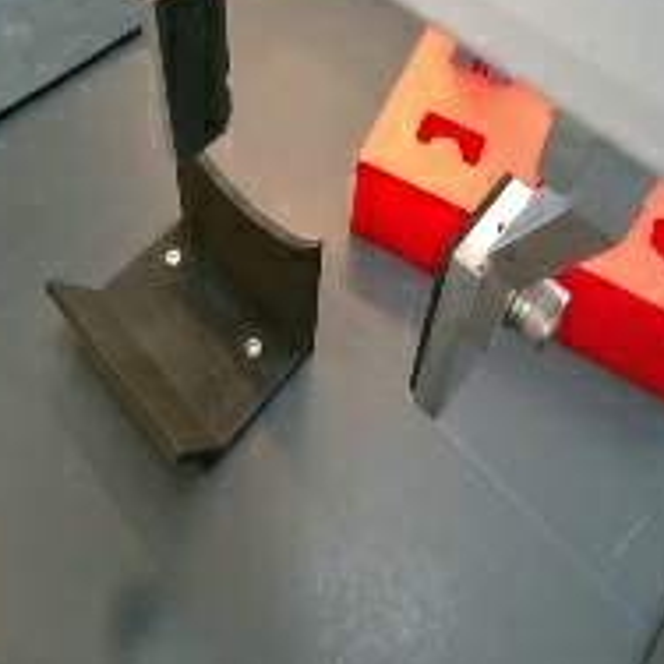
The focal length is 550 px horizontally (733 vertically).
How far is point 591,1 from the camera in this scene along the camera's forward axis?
0.064 metres

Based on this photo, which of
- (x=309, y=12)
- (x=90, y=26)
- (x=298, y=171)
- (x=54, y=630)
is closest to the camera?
(x=54, y=630)

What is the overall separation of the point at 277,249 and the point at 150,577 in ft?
0.486

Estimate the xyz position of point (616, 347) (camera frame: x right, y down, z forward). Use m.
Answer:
(0.171, 0.007, 0.348)

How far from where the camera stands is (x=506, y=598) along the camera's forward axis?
289mm

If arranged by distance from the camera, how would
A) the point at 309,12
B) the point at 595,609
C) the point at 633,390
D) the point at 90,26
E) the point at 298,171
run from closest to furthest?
1. the point at 595,609
2. the point at 633,390
3. the point at 298,171
4. the point at 90,26
5. the point at 309,12

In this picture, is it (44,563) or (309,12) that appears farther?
(309,12)

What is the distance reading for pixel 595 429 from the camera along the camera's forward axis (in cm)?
34.0

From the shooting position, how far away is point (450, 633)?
27.8cm

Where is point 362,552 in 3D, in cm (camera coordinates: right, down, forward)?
(1.5, 8.8, 29.2)

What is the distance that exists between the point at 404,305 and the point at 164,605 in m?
0.202

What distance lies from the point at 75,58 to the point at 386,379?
332 millimetres

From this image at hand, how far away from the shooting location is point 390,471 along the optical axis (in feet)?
1.032

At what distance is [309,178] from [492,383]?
17.3 cm

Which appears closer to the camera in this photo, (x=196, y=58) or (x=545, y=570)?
(x=196, y=58)

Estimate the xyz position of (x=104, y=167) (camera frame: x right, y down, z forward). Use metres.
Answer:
(-0.172, -0.093, 0.403)

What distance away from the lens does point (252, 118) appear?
1.444 feet

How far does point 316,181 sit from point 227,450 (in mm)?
176

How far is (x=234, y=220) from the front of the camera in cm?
32.6

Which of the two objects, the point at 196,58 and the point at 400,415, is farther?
the point at 400,415

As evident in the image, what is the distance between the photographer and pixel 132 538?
0.282 metres

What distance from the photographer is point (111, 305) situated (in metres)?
0.338

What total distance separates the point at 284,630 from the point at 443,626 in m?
0.080
